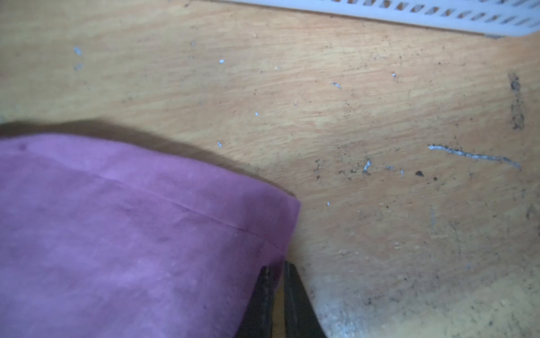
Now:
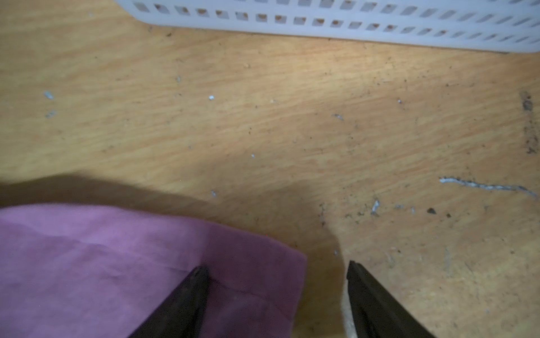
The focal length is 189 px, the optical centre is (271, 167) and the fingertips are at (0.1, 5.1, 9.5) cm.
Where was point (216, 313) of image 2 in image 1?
[216, 247]
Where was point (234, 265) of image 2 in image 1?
[234, 205]
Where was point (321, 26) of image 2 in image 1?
[323, 0]
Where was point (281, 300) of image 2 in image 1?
[276, 239]
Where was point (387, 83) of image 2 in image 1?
[383, 58]
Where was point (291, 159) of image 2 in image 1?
[291, 119]
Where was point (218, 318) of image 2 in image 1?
[218, 251]
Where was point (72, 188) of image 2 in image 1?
[94, 130]
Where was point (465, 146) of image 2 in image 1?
[454, 118]
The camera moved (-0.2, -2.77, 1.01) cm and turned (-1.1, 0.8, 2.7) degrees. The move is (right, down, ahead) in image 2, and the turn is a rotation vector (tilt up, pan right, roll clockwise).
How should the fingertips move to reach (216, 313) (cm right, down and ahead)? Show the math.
Same point in image 1: (216, 247)
Lens distortion: small
Corrected for the turn = (216, 247) rotated by (1.1, -0.8, -2.7) degrees = (217, 246)
Disparity in y = 246 - 313 = -67 px
Pixels from centre = 246 - 167 = 79 px
Depth = (focal length * move down - pixels from centre * move ahead) / disparity = (189 * (-2.77) - 79 * 1.01) / (-67) = (-523.53 - 79.79) / (-67) = -603.32 / (-67) = 9.0 cm
Right of the camera: about -2.6 cm
Down from the camera: about 6.5 cm
Offset = (right, down, depth) - fingertips = (-2.6, 6.5, 9.0) - (0.1, 5.1, 9.5) = (-2.7, 1.4, -0.5) cm
Would the fingertips close on that exact spot? maybe
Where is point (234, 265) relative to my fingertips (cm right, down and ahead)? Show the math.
Same point in image 1: (234, 205)
Lens distortion: small
Corrected for the turn = (234, 205) rotated by (1.1, -0.8, -2.7) degrees = (233, 203)
Disparity in y = 203 - 265 = -62 px
Pixels from centre = 203 - 167 = 36 px
Depth = (focal length * move down - pixels from centre * move ahead) / disparity = (189 * (-2.77) - 36 * 1.01) / (-62) = (-523.53 - 36.36) / (-62) = -559.89 / (-62) = 9.0 cm
Right of the camera: about -1.8 cm
Down from the camera: about 4.3 cm
Offset = (right, down, depth) - fingertips = (-1.8, 4.3, 9.0) - (0.1, 5.1, 9.5) = (-1.9, -0.8, -0.5) cm
Would the fingertips close on that exact spot? yes
